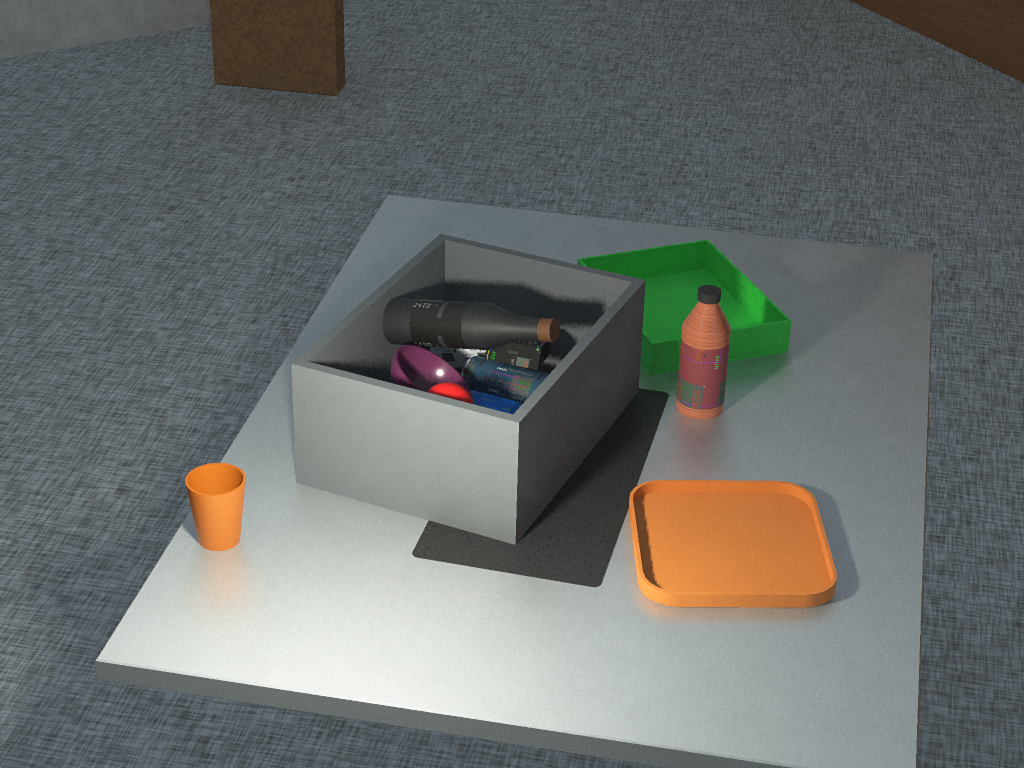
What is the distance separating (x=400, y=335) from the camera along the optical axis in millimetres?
2449

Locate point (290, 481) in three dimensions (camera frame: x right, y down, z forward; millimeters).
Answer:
(-276, 121, 2380)

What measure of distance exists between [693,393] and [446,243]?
1.290ft

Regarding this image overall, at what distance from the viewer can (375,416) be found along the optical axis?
7.458ft

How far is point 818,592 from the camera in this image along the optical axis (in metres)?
2.174

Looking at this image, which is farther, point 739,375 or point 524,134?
point 524,134

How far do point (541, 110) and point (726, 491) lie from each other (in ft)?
9.713

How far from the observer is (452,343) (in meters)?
2.421

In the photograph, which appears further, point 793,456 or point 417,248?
point 417,248

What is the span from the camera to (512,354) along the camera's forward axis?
2448mm

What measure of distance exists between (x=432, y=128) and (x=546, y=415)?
9.529 ft

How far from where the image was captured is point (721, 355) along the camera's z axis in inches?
98.00

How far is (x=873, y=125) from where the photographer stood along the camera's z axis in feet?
16.924

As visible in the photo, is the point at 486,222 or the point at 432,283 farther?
the point at 486,222

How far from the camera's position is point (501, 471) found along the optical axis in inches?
87.80

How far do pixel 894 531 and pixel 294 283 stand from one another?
7.303 feet

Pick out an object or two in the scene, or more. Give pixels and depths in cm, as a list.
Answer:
- cup (217, 504): 220.5 cm
- bottle (704, 357): 248.3 cm

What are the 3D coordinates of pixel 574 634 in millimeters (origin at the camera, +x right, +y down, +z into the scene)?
(70, 279, 2128)
